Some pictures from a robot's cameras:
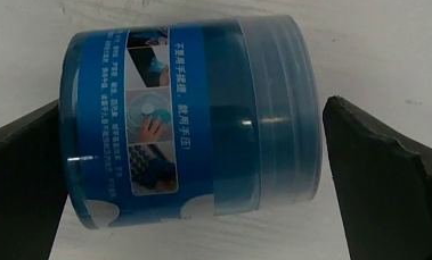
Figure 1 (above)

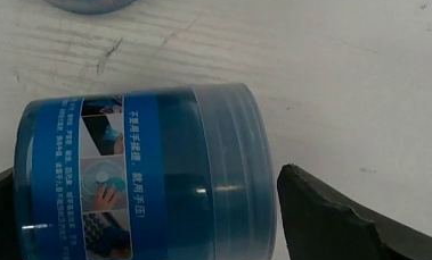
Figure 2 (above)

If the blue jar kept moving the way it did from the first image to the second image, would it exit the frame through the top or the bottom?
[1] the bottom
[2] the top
1
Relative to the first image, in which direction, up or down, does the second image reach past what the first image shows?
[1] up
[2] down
1
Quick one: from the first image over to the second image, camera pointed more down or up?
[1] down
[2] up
2
